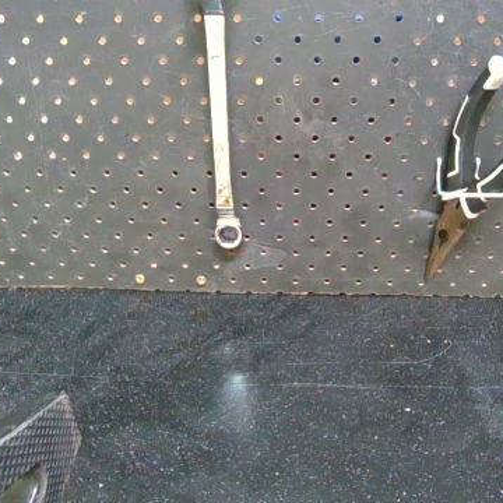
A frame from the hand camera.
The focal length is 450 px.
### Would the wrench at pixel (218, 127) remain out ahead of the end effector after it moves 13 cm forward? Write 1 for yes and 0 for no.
1

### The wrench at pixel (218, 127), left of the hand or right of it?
left

